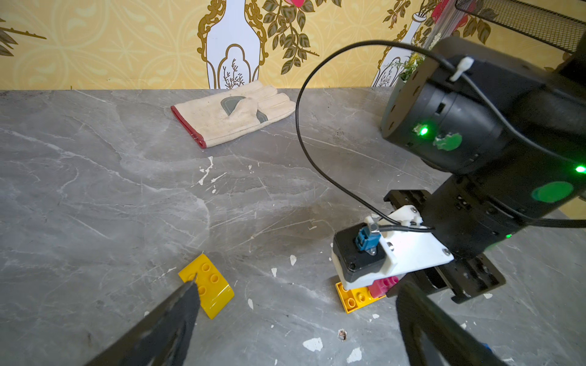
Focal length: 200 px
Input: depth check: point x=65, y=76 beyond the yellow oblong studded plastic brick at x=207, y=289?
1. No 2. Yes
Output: 2
